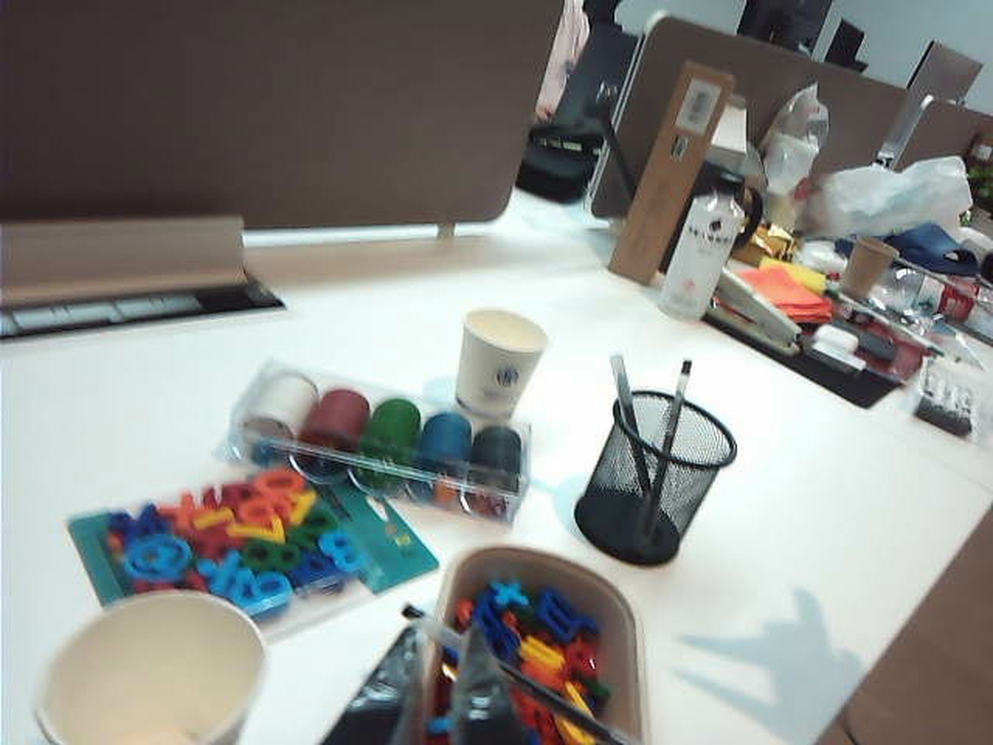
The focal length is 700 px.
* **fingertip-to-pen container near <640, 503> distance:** 40.8 centimetres.
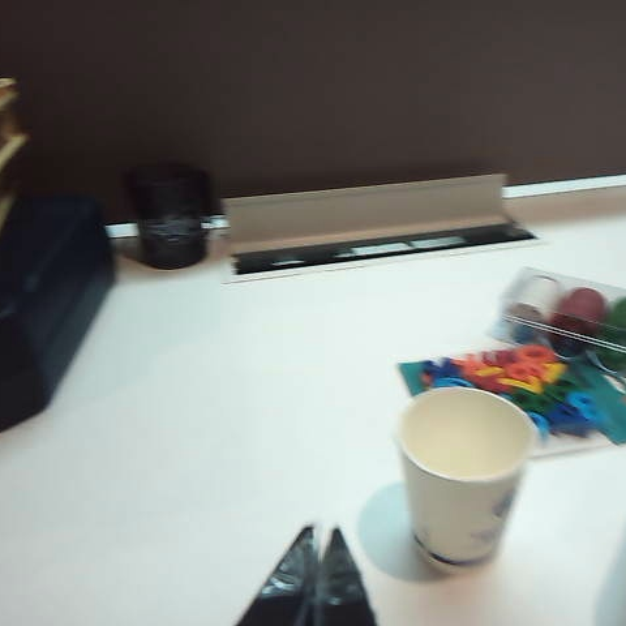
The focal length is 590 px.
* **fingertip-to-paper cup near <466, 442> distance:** 27.3 centimetres.
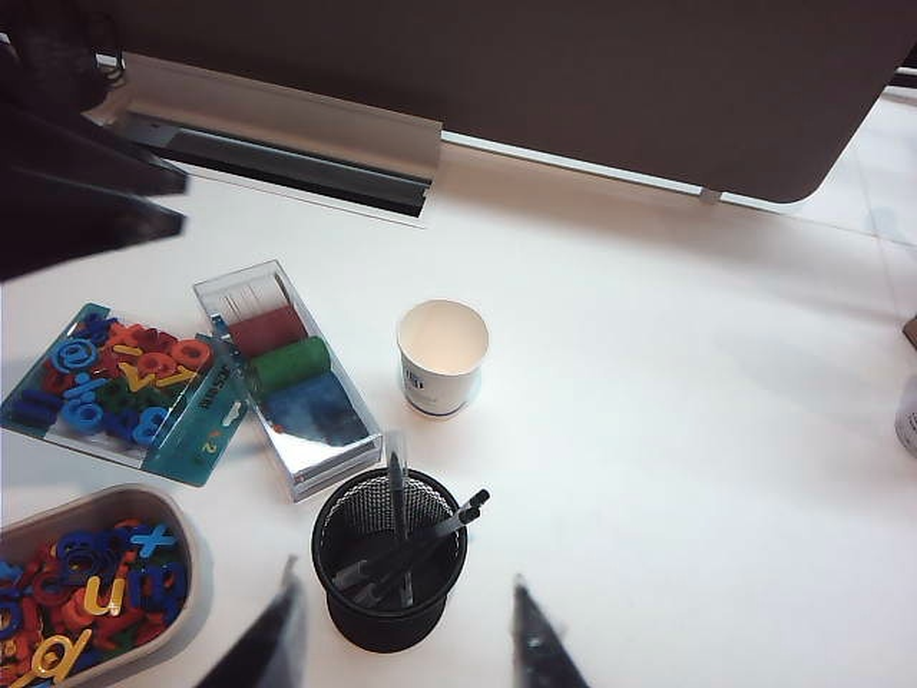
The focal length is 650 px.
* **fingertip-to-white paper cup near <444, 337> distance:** 41.2 centimetres.
